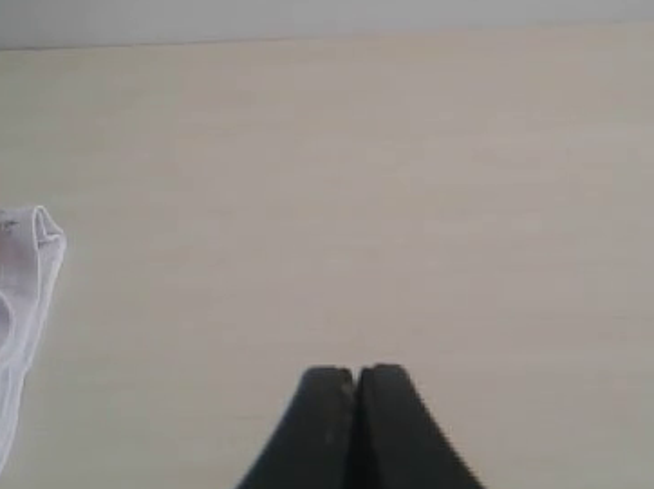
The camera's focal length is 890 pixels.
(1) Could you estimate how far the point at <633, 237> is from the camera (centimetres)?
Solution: 45.6
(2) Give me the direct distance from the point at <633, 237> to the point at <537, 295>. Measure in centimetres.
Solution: 7.2
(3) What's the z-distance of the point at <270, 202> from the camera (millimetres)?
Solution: 494
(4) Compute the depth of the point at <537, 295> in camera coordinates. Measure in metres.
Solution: 0.422
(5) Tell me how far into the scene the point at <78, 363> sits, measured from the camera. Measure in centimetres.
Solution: 39.7
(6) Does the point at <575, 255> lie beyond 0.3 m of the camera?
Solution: Yes
